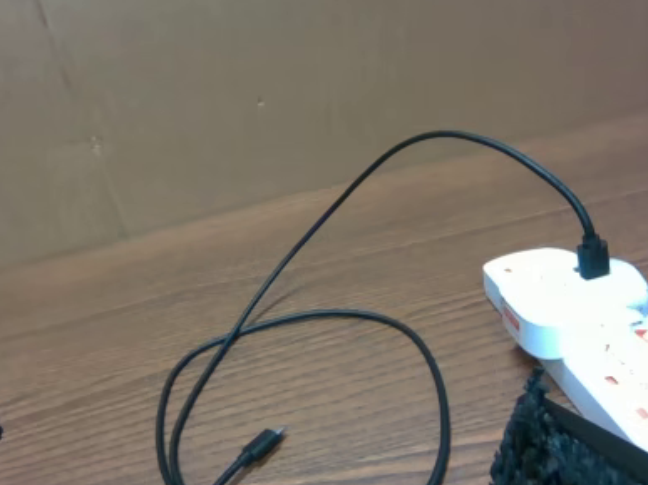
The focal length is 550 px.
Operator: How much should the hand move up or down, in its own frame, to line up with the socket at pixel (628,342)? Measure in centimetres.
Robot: 10.6 cm down.
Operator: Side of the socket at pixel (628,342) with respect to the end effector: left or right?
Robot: Right.
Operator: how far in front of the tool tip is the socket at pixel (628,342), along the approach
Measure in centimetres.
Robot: 16.3 cm.
